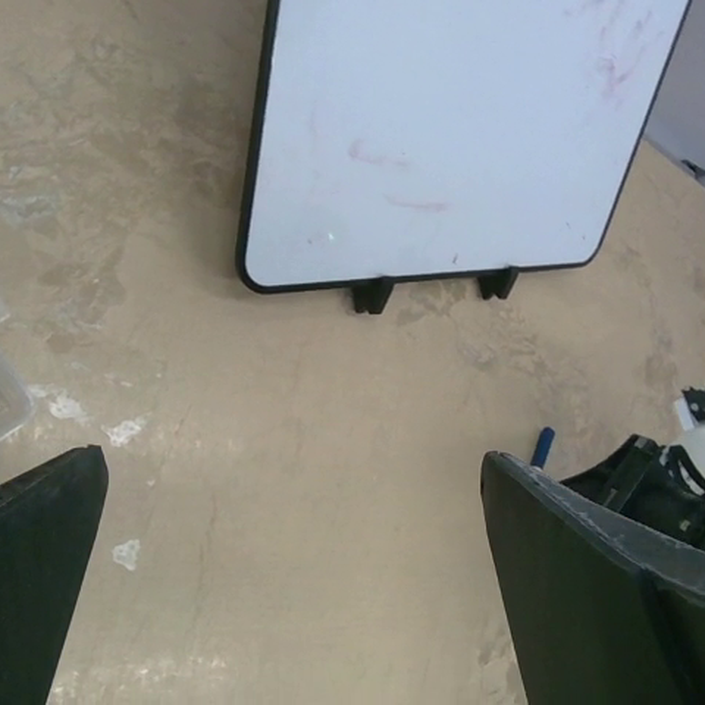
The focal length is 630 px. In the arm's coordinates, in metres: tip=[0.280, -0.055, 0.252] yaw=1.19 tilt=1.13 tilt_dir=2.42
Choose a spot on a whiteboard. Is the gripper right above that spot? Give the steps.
Whiteboard: pixel (450, 118)
Spot straight below the gripper: (49, 467)
Offset right in the image ≈ 0.216 m
Offset up in the image ≈ 0.234 m
Image right, in the arm's axes = (cos(yaw), sin(yaw)) = (cos(1.19), sin(1.19)) = (0.372, 0.928)
Image up, in the arm's axes = (-sin(yaw), cos(yaw)) = (-0.928, 0.372)
Move = offset right × image right + offset up × image up = 0.216 × (0.372, 0.928) + 0.234 × (-0.928, 0.372) = (-0.137, 0.287) m
New position = tip + move = (0.280, -0.055) + (-0.137, 0.287) = (0.143, 0.232) m
Distance to move = √((-0.137)² + 0.287²) = 0.318 m
Lined up (within 0.02 m)? 0.318 ≥ 0.02, so no
